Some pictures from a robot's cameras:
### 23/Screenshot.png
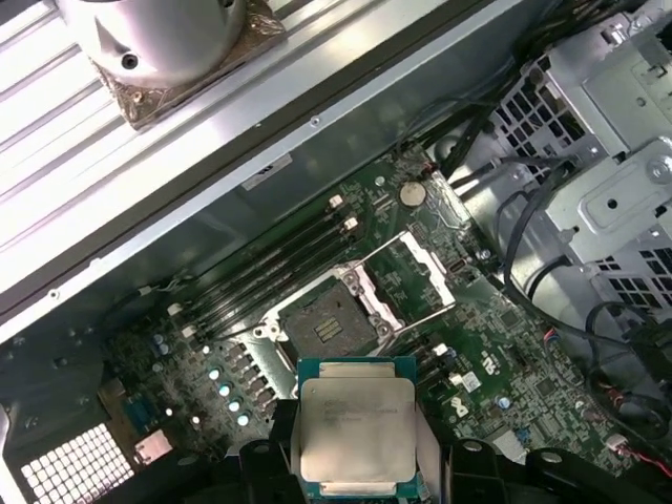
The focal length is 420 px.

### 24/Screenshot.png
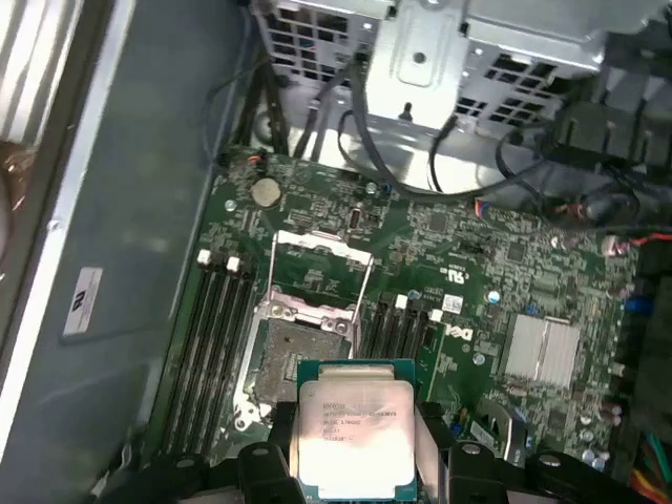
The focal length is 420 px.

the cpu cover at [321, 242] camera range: 249 mm
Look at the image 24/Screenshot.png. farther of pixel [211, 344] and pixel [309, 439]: Pixel [211, 344]
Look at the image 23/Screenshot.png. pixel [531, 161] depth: 319 mm
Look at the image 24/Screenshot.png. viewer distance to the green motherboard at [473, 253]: 289 mm
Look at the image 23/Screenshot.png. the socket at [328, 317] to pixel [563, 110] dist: 214 mm
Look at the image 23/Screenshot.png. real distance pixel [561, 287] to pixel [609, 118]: 139 mm
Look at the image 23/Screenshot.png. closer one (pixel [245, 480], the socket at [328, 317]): Pixel [245, 480]
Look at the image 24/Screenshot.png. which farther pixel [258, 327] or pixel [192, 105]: Pixel [258, 327]
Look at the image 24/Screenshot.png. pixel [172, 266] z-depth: 272 mm
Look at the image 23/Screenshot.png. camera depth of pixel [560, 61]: 255 mm
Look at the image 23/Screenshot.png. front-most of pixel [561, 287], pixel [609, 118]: Pixel [609, 118]
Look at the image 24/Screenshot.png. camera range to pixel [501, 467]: 110 mm
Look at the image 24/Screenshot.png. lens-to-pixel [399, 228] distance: 295 mm
